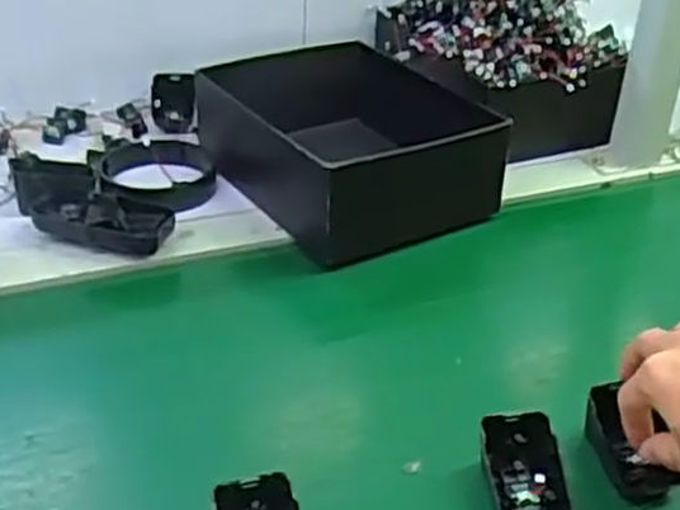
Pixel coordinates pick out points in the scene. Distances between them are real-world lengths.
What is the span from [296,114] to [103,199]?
22.6 cm

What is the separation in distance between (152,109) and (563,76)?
396 millimetres

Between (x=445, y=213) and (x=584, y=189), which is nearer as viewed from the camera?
(x=445, y=213)

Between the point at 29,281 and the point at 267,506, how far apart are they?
0.300 meters

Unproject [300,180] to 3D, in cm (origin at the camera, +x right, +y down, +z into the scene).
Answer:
(-3.1, -5.8, 71.8)

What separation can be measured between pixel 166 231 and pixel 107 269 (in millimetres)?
53

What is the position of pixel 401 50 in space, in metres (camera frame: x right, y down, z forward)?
(0.063, -0.209, 0.941)

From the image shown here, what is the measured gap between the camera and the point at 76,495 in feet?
1.731

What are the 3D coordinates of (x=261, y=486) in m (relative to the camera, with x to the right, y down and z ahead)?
(-0.041, 0.122, 0.489)

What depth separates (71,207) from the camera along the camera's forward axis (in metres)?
0.753

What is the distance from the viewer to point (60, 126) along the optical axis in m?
0.897

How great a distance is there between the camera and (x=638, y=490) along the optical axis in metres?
0.547

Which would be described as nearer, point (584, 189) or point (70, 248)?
point (70, 248)

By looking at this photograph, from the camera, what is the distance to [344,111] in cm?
90.0

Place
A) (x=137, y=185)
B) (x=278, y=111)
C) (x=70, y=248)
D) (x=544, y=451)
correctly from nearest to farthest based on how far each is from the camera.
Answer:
(x=544, y=451) → (x=70, y=248) → (x=137, y=185) → (x=278, y=111)

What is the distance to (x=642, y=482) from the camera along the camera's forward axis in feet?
1.816

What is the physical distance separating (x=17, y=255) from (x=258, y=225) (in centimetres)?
18.9

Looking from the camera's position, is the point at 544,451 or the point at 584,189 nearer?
the point at 544,451

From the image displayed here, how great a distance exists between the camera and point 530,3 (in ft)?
2.922

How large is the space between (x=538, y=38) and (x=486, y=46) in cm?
4.9

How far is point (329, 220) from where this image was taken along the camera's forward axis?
27.46 inches

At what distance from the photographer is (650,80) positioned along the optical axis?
843 millimetres

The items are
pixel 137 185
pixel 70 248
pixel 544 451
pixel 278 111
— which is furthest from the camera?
pixel 278 111
